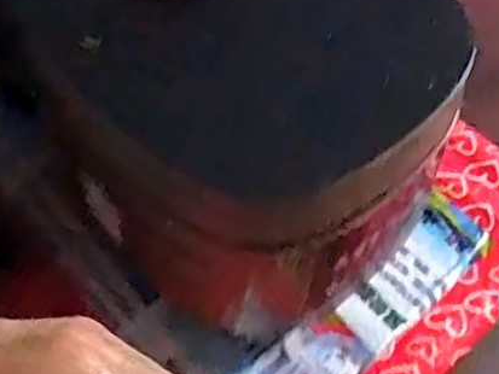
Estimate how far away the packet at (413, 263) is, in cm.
69.2
